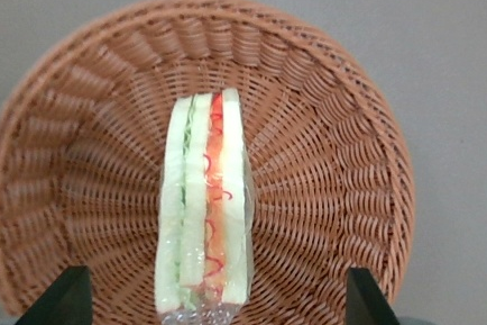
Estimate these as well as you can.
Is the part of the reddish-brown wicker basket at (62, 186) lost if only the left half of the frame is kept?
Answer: No.
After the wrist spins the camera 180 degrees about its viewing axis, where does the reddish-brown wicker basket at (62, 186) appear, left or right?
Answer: Right.
